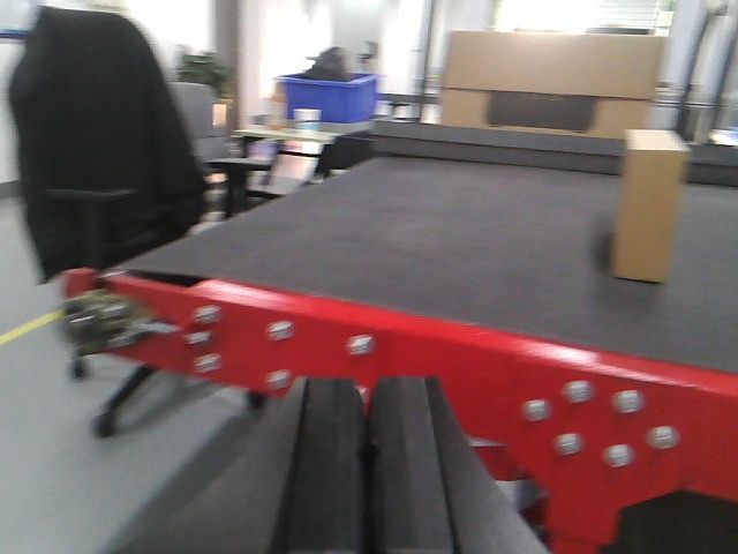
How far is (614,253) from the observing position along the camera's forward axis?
73.9cm

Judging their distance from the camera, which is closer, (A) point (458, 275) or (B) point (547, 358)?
(B) point (547, 358)

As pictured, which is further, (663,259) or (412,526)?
(663,259)

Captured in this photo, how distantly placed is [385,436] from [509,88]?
2015 millimetres

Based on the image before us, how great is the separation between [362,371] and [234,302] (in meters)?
0.145

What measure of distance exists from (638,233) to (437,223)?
0.296 m

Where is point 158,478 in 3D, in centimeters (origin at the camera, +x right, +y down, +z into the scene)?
(-61.0, 66.6, 170.4)

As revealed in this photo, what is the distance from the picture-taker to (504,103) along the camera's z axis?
196.1 centimetres

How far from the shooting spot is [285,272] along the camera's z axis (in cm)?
64.2

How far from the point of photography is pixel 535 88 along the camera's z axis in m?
1.917

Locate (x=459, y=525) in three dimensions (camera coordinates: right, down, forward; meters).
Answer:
(0.013, 0.036, 0.076)

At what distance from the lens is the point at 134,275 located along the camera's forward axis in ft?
2.022

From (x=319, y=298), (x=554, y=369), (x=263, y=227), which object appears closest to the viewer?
(x=554, y=369)

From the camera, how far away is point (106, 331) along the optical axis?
22.00 inches

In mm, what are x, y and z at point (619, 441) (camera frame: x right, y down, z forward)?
(208, 151, 467)

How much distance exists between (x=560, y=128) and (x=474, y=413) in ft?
5.359

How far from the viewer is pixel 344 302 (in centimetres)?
56.8

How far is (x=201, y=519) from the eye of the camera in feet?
0.248

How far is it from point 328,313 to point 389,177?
2.223 feet

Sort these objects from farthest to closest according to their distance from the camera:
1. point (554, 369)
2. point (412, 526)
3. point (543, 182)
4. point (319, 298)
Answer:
point (543, 182)
point (319, 298)
point (554, 369)
point (412, 526)

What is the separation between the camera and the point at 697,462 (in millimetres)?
451

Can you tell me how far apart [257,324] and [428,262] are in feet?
0.782
